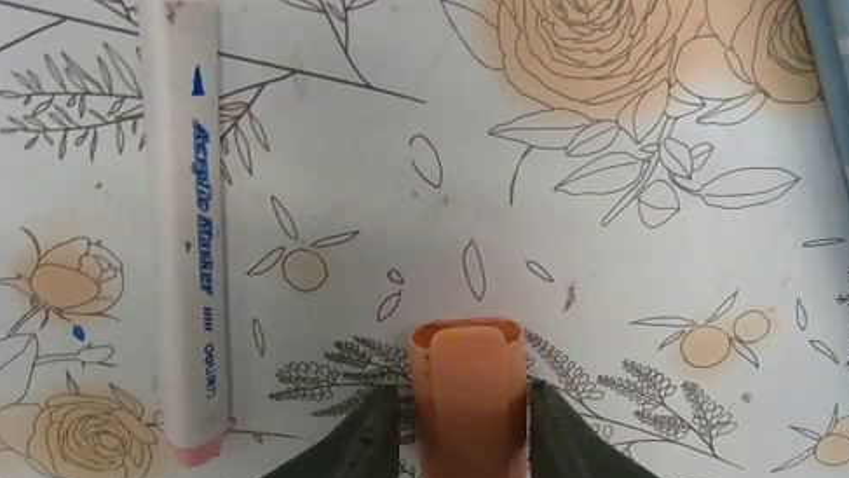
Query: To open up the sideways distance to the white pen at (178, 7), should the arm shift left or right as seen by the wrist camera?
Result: right
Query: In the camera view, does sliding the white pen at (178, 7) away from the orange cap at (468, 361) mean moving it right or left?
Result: left
